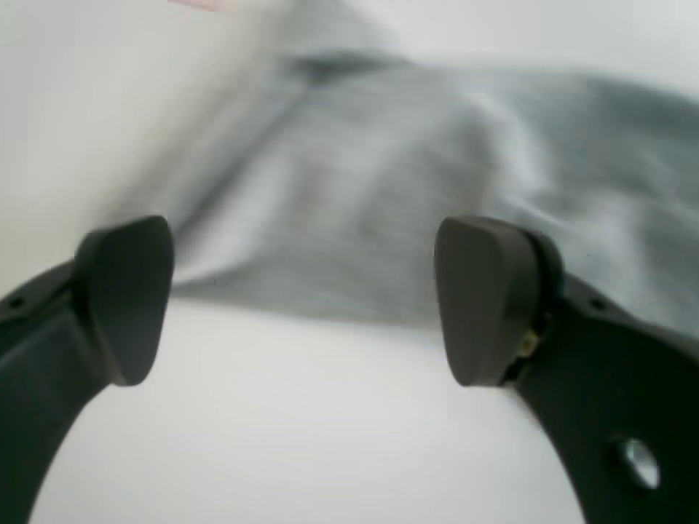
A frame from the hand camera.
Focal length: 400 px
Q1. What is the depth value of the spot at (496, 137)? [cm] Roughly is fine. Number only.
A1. 24

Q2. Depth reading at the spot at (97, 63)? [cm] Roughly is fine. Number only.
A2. 23

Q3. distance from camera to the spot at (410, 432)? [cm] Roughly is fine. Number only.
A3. 21

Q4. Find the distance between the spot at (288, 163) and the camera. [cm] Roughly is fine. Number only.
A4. 23

